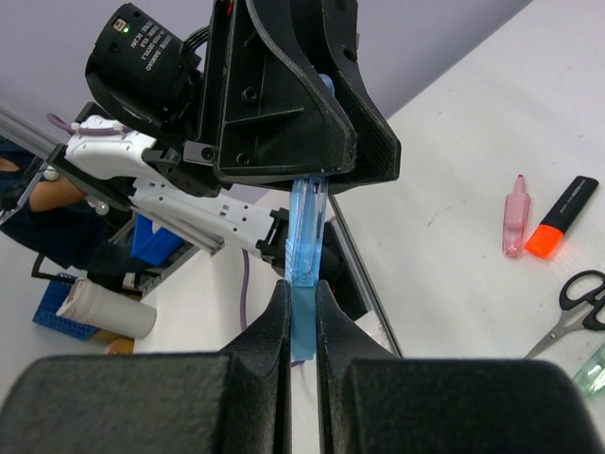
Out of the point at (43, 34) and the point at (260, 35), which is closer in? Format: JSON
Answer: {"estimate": "point at (260, 35)"}
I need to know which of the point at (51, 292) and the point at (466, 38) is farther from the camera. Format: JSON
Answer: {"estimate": "point at (51, 292)"}
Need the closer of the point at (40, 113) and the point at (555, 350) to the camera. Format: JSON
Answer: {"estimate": "point at (555, 350)"}
